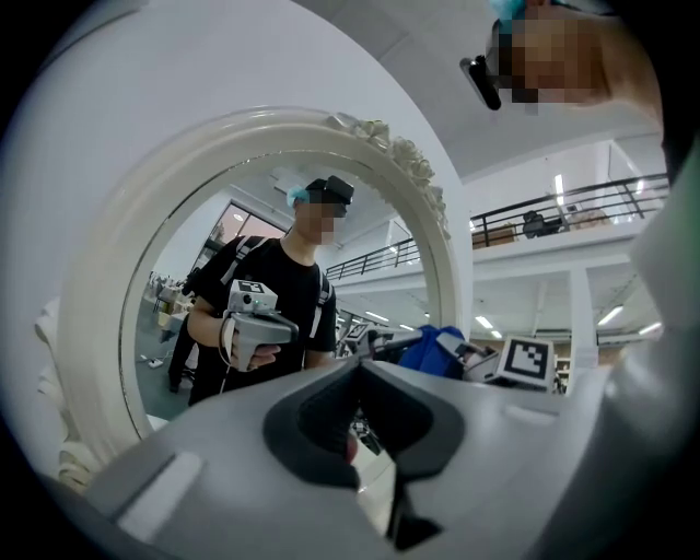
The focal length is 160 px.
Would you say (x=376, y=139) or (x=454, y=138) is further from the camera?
(x=454, y=138)

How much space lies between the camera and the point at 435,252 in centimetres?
31.3

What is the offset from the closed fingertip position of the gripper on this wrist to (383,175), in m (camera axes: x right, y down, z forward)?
(0.041, -0.223, 0.131)

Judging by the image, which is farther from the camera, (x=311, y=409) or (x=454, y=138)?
(x=454, y=138)

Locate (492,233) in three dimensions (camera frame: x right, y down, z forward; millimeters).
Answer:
(2294, -768, 2202)

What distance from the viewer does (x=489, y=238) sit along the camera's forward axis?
2223 mm

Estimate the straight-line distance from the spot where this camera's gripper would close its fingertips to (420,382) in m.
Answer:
0.045

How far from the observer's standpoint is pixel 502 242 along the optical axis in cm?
202.7

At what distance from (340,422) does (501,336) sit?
580.5 centimetres

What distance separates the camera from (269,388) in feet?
0.214

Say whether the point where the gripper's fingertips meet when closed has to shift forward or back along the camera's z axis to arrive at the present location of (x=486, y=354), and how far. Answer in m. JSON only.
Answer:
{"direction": "forward", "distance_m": 0.075}

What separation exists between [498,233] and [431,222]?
2.921 metres

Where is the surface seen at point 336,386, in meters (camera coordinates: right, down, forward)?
(-0.009, 0.059, 0.082)

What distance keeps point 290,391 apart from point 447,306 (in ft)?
1.115

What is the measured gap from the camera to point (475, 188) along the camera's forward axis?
112.46 inches

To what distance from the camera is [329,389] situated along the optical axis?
76 mm

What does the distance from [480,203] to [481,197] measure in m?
0.154

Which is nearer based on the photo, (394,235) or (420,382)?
(420,382)

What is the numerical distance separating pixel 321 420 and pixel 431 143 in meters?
0.774

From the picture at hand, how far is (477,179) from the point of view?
2749 millimetres

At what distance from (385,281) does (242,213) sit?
5505 millimetres

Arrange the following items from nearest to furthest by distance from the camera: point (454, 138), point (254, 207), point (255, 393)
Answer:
point (255, 393), point (454, 138), point (254, 207)

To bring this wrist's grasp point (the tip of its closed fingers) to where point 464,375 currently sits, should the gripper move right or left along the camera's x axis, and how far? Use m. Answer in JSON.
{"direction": "right", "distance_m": 0.141}

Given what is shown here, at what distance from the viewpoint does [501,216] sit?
215.8 centimetres

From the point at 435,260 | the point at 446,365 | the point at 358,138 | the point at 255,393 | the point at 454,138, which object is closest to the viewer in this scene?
the point at 255,393

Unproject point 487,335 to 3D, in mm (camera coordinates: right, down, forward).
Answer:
(3914, 1619, 3938)

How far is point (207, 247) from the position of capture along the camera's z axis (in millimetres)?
4430
